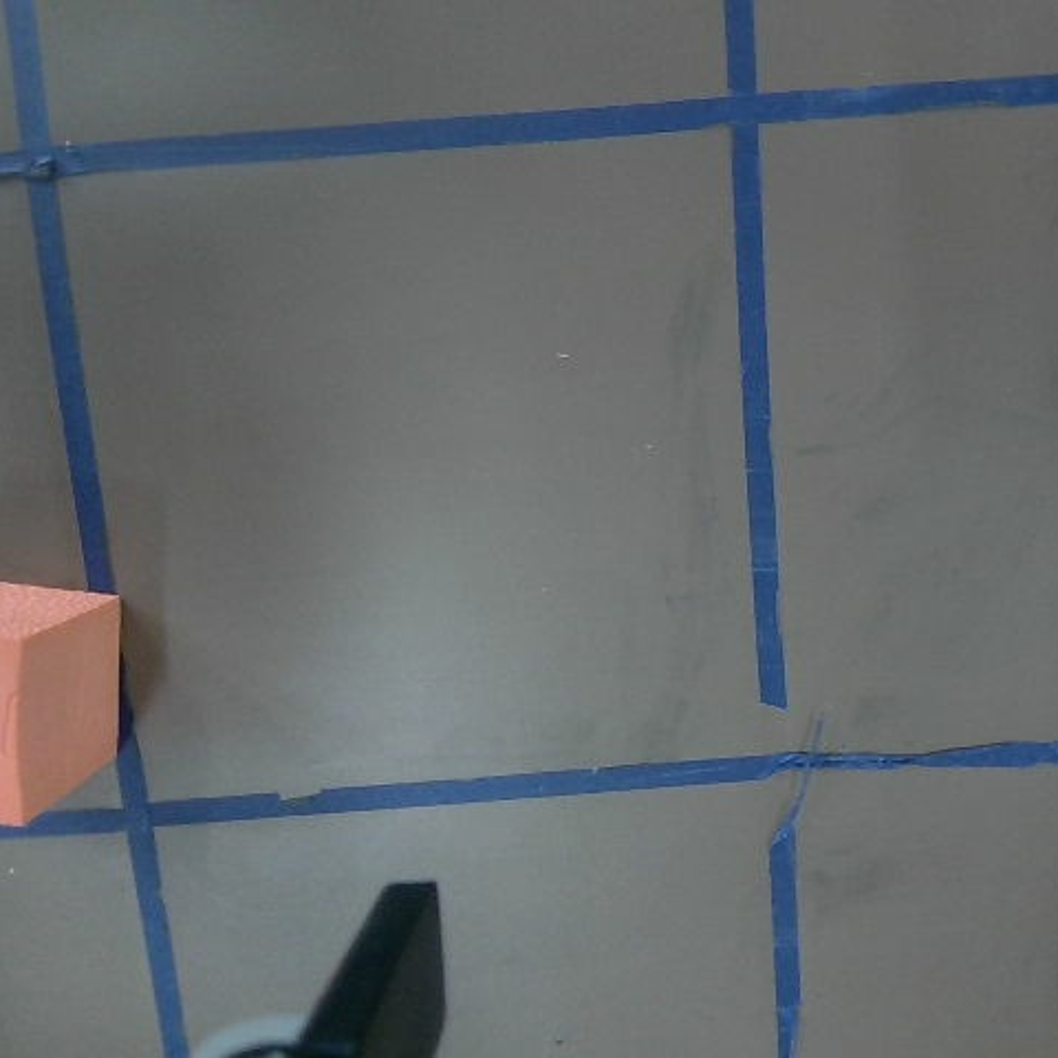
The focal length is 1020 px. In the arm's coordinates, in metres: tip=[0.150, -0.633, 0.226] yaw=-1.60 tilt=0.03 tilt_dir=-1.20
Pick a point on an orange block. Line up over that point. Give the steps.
Orange block: pixel (36, 644)
Where the gripper would land: (688, 634)
Gap right in the image ≈ -0.211 m
Gap up in the image ≈ 0.011 m
Image right, in the arm's axes = (cos(yaw), sin(yaw)) = (cos(-1.60), sin(-1.60)) = (-0.029, -1.000)
Image up, in the arm's axes = (-sin(yaw), cos(yaw)) = (1.000, -0.029)
Move = gap right * image right + gap up * image up = -0.211 * (-0.029, -1.000) + 0.011 * (1.000, -0.029) = (0.017, 0.211) m
Target = tip + move = (0.150, -0.633) + (0.017, 0.211) = (0.167, -0.422) m
Distance to move = sqrt(0.017^2 + 0.211^2) = 0.212 m
Lined up before moving (within 0.02 m)? 0.212 >= 0.02, so no
